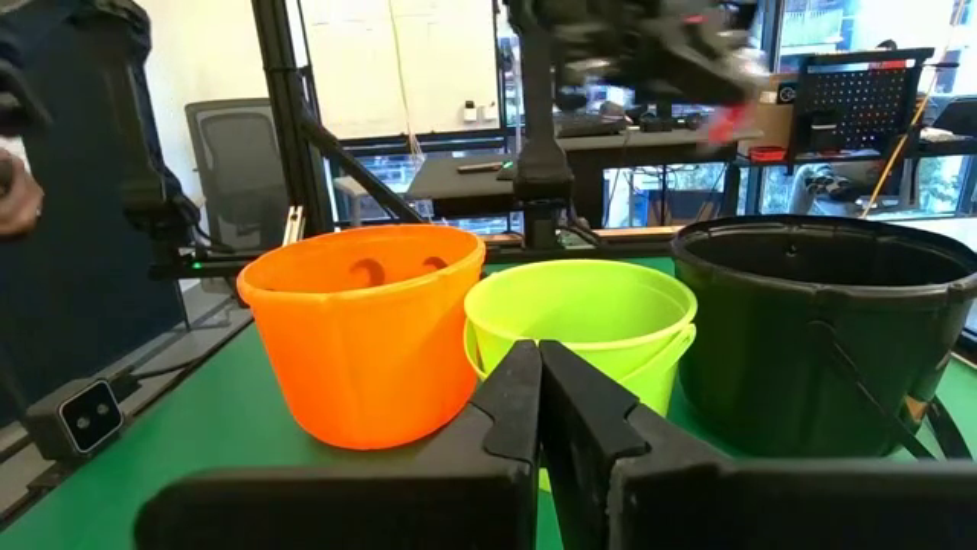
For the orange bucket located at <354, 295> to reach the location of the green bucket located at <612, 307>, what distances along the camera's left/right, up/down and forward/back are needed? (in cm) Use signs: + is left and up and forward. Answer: (-17.2, -1.3, 9.0)
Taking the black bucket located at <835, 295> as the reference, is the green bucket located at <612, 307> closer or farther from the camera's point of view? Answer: farther
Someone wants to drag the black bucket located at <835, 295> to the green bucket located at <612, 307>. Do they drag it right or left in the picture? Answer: left
